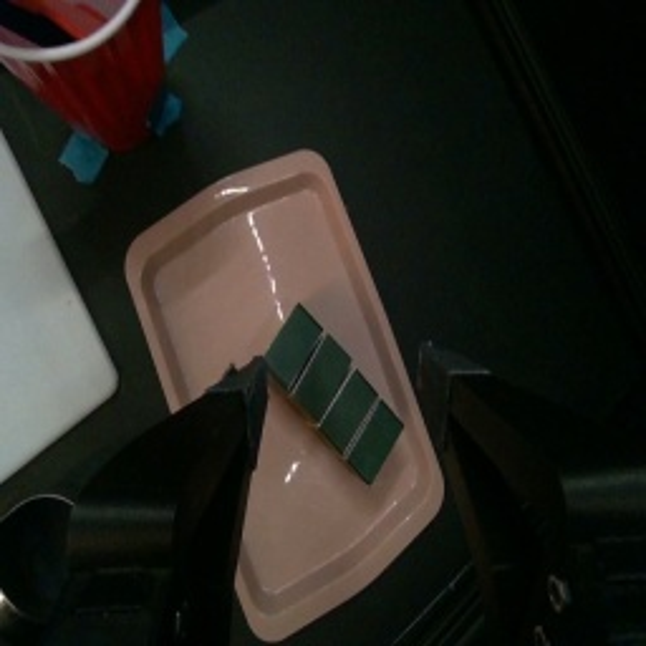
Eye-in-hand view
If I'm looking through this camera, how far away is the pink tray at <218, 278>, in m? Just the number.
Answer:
0.269
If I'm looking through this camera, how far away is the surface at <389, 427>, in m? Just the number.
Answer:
0.254
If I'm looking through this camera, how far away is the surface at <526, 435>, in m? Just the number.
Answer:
0.084
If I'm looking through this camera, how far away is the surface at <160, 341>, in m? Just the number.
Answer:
0.251
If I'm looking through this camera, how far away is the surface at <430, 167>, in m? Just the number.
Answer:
0.308
